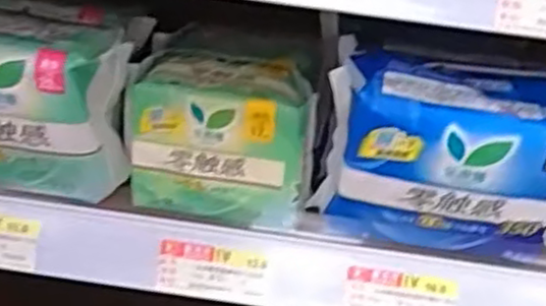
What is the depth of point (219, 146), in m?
0.417
